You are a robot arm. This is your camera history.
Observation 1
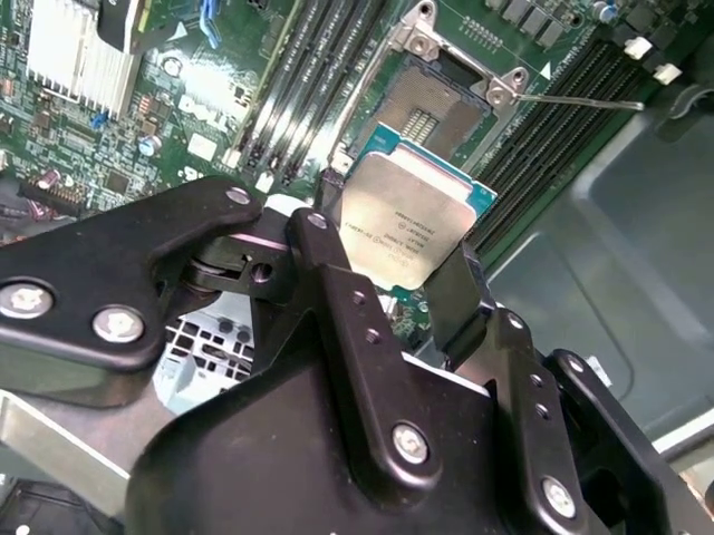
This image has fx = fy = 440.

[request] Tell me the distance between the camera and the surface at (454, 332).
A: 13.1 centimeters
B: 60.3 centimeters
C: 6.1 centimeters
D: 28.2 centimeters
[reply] A
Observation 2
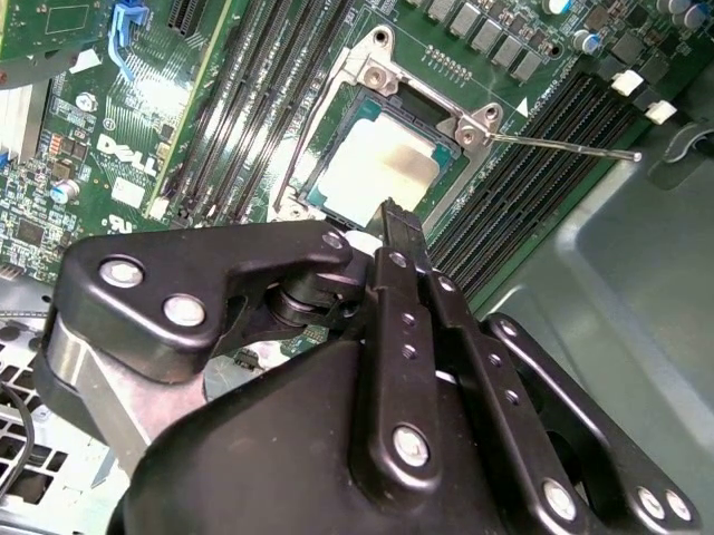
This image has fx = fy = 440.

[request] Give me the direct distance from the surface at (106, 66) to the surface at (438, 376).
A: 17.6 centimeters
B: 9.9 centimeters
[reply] A
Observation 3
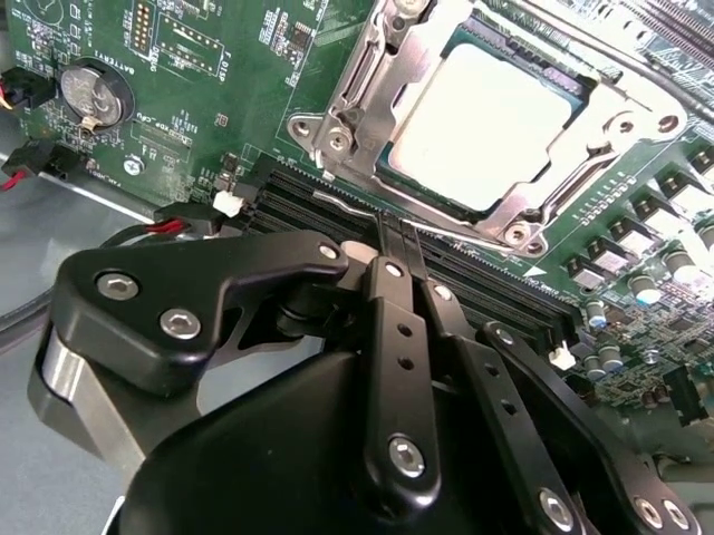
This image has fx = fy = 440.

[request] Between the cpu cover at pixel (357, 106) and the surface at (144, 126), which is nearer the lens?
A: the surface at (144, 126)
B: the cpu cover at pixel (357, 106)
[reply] B
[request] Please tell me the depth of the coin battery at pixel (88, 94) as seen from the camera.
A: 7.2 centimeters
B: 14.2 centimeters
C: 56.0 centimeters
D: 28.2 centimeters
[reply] B
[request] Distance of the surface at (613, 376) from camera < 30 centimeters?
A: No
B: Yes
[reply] B
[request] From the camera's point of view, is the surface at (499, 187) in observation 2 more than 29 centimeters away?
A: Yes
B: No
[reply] B
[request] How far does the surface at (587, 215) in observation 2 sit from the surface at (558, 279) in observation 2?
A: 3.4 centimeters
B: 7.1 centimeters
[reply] A
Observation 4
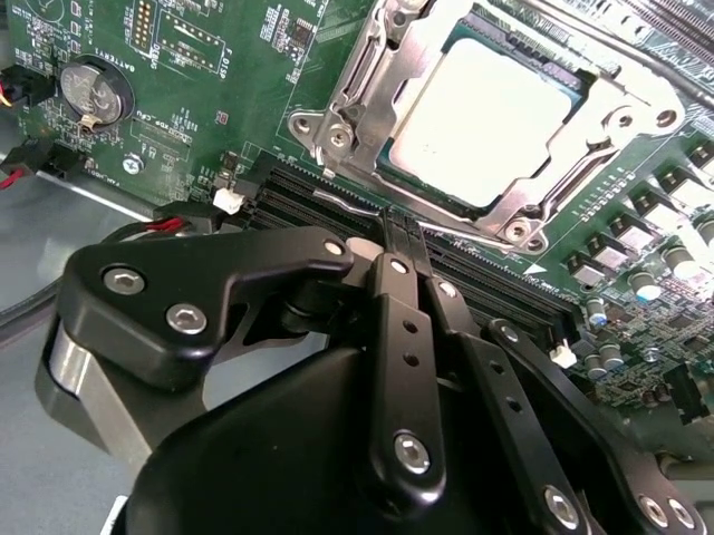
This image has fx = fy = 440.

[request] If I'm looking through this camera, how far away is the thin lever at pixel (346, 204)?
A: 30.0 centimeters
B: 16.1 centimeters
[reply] B
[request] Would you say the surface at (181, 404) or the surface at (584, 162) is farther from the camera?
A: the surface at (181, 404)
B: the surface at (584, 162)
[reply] B
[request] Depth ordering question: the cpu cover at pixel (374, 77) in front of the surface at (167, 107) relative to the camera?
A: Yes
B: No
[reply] A
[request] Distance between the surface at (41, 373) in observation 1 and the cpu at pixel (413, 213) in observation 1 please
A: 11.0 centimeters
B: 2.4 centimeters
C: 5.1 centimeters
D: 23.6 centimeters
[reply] A
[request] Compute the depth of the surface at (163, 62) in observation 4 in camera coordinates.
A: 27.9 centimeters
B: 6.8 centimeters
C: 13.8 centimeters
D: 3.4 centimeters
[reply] C
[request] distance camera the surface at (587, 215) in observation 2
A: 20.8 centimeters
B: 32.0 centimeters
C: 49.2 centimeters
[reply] A
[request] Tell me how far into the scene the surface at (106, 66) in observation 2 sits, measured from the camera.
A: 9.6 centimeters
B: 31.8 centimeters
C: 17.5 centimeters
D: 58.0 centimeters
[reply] C
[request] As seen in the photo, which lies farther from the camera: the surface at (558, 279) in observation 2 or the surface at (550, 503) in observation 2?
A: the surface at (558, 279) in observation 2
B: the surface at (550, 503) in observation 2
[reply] A
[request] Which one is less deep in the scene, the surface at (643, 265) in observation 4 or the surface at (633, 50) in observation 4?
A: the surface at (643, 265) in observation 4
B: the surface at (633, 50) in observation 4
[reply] B
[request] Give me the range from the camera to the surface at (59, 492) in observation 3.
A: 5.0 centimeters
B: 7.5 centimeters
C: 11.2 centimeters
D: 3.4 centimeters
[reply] C
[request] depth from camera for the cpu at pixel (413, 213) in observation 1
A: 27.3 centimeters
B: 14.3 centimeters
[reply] B
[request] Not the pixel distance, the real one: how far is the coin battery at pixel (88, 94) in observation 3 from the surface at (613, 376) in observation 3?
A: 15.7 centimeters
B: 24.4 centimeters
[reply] B
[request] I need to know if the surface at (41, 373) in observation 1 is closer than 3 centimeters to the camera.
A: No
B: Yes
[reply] A
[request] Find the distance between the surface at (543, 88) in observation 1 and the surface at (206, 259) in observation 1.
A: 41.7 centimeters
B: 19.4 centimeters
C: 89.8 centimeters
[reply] B
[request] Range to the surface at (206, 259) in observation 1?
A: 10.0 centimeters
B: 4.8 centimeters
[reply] A
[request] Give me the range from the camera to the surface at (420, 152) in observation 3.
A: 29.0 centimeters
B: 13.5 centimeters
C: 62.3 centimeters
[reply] B
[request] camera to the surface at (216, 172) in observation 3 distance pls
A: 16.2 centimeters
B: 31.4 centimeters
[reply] A
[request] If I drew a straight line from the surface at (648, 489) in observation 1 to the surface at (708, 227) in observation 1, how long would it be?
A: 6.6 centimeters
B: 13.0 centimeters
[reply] B
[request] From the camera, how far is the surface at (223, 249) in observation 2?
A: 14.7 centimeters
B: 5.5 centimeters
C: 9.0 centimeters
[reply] C
